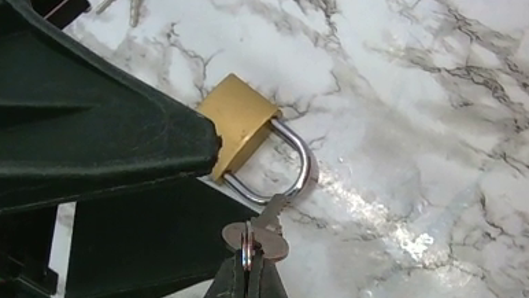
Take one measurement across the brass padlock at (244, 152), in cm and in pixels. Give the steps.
Physical size ≈ 6.0 cm
Edge pixels: (217, 180), (279, 118)
Size in pixels = √((279 - 217)² + (180 - 118)²) = 88 px
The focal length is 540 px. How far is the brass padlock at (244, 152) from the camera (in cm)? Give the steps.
Depth = focal length · physical size / size in pixels = 540 · 6.0 / 88 = 36.8 cm
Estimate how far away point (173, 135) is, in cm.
12.7
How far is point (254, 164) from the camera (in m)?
0.375
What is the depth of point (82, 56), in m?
0.141
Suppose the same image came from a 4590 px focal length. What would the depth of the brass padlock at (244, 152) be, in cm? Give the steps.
Depth = focal length · physical size / size in pixels = 4590 · 6.0 / 88 = 313.0 cm
